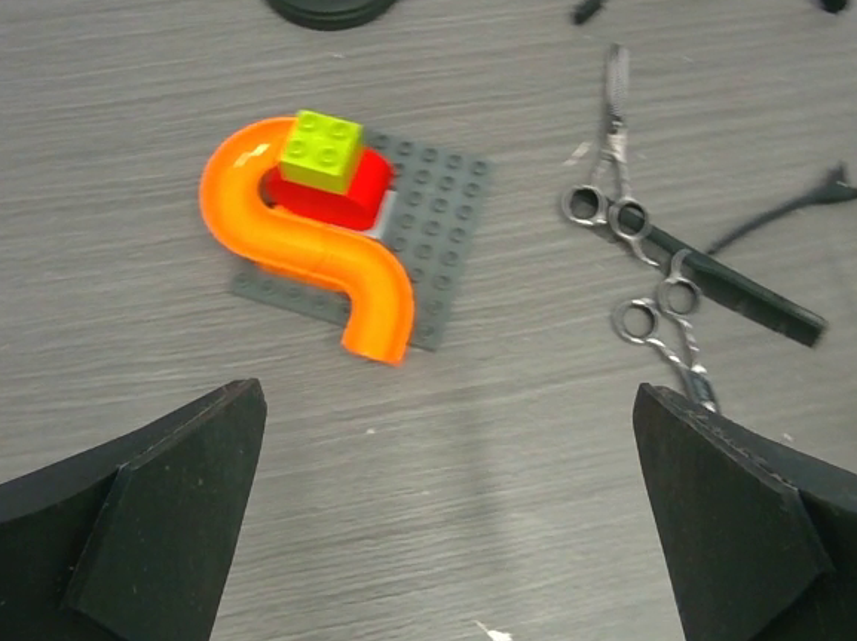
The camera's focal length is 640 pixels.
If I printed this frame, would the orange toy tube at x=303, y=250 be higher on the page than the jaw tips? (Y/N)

Y.

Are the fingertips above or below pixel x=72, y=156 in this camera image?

In the camera image, the fingertips are below pixel x=72, y=156.

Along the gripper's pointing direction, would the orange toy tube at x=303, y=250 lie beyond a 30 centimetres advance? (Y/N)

N.

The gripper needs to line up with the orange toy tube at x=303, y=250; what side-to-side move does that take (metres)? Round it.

For the orange toy tube at x=303, y=250: 0.08 metres to the left.

